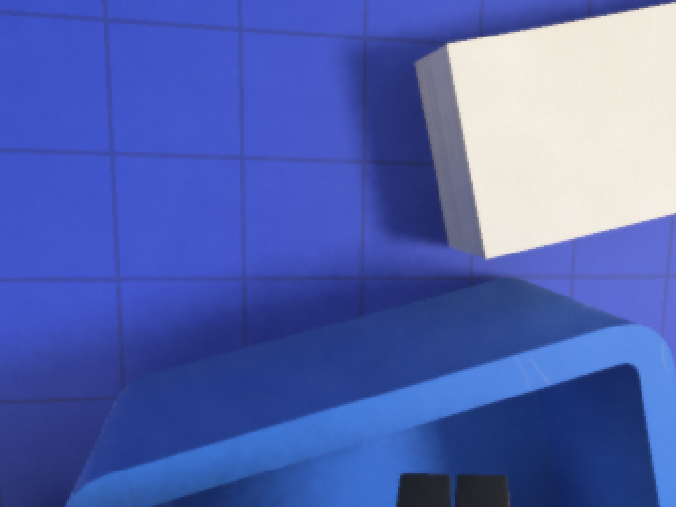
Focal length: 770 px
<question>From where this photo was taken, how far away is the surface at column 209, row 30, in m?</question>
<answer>0.186 m</answer>
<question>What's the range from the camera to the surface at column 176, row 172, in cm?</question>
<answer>18.8 cm</answer>
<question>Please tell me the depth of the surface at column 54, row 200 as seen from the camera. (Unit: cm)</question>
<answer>18.5 cm</answer>
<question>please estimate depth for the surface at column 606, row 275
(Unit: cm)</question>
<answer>20.6 cm</answer>
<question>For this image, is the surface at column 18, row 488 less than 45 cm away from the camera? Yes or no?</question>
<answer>Yes</answer>
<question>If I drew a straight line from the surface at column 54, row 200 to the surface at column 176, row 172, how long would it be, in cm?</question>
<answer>2.8 cm</answer>
